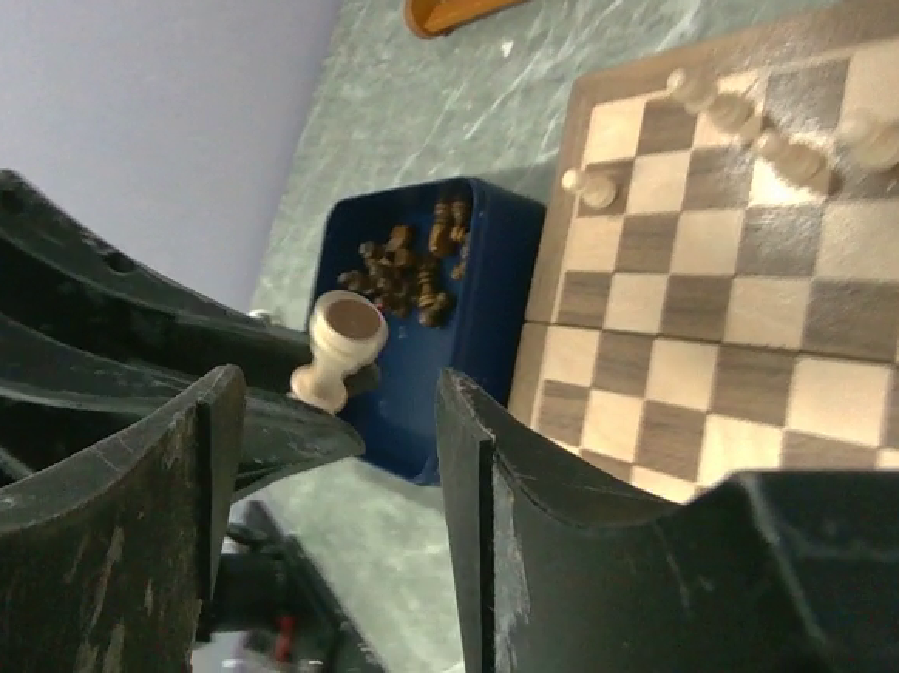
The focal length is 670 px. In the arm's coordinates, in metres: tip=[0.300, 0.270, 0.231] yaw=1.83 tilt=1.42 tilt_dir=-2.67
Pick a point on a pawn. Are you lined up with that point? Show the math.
Pawn: at (875, 141)
Where the gripper would land if lowered straight down: (772, 477)
Offset right in the image: about 0.071 m
Offset up in the image: about 0.105 m
Image right, in the arm's axes = (cos(yaw), sin(yaw)) = (cos(1.83), sin(1.83)) = (-0.256, 0.967)
Image up, in the arm's axes = (-sin(yaw), cos(yaw)) = (-0.967, -0.256)
Move = offset right * image right + offset up * image up = 0.071 * (-0.256, 0.967) + 0.105 * (-0.967, -0.256) = (-0.120, 0.042) m
Goal = tip + move = (0.300, 0.270) + (-0.120, 0.042) = (0.180, 0.312) m
Distance to move = sqrt((-0.120)^2 + 0.042^2) = 0.127 m
Lined up (within 0.02 m)? 0.127 >= 0.02, so no
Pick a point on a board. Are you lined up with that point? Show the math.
Board: at (770, 318)
Where the gripper would land if lowered straight down: (772, 477)
Offset right in the image: about 0.016 m
Offset up in the image: about 0.060 m
Image right, in the arm's axes = (cos(yaw), sin(yaw)) = (cos(1.83), sin(1.83)) = (-0.256, 0.967)
Image up, in the arm's axes = (-sin(yaw), cos(yaw)) = (-0.967, -0.256)
Move = offset right * image right + offset up * image up = 0.016 * (-0.256, 0.967) + 0.060 * (-0.967, -0.256) = (-0.062, 0.000) m
Goal = tip + move = (0.300, 0.270) + (-0.062, 0.000) = (0.238, 0.270) m
Distance to move = sqrt((-0.062)^2 + 0.000^2) = 0.062 m
Lined up (within 0.02 m)? 0.062 >= 0.02, so no
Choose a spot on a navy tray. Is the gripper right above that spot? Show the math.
Navy tray: at (470, 348)
Where the gripper would land if lowered straight down: (772, 477)
Offset right in the image: about -0.132 m
Offset up in the image: about 0.090 m
Image right, in the arm's axes = (cos(yaw), sin(yaw)) = (cos(1.83), sin(1.83)) = (-0.256, 0.967)
Image up, in the arm's axes = (-sin(yaw), cos(yaw)) = (-0.967, -0.256)
Move = offset right * image right + offset up * image up = -0.132 * (-0.256, 0.967) + 0.090 * (-0.967, -0.256) = (-0.053, -0.151) m
Goal = tip + move = (0.300, 0.270) + (-0.053, -0.151) = (0.247, 0.119) m
Distance to move = sqrt((-0.053)^2 + (-0.151)^2) = 0.160 m
Lined up (within 0.02 m)? 0.160 >= 0.02, so no
